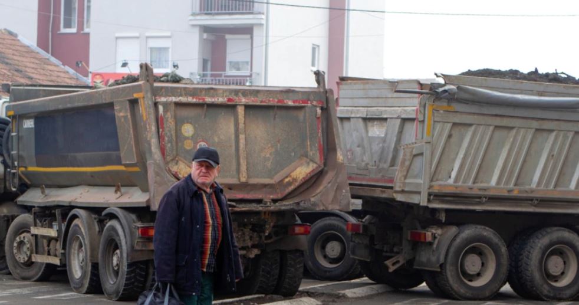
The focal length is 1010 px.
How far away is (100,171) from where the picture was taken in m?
12.7

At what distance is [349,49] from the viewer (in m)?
43.8

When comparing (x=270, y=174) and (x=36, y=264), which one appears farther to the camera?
(x=36, y=264)

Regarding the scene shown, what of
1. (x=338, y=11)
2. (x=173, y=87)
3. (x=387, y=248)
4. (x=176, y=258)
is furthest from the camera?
(x=338, y=11)

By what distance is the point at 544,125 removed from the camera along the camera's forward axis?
520 inches

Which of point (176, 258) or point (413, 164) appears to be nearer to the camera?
point (176, 258)

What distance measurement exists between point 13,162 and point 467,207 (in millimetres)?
6785

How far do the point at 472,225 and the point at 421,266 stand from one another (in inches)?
32.8

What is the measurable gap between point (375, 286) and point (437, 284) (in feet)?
5.28

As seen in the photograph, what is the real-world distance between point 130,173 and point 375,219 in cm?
360

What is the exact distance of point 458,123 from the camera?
12.7m

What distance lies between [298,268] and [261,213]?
106 centimetres

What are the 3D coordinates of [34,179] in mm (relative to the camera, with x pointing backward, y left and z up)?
(-14688, 3702, -385)

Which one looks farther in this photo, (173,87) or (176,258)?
(173,87)

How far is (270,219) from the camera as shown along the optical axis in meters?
11.8

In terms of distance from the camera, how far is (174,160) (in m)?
11.3

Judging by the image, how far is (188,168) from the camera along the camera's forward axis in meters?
11.4

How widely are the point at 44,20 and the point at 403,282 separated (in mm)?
33295

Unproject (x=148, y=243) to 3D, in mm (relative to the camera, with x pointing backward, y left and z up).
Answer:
(-11438, 1597, -1027)

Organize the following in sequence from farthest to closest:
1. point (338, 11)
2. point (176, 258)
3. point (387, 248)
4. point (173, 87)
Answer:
1. point (338, 11)
2. point (387, 248)
3. point (173, 87)
4. point (176, 258)

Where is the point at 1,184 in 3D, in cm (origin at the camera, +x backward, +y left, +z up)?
(-1523, 434, -48)

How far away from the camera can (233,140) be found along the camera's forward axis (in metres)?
11.7

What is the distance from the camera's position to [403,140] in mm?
13133
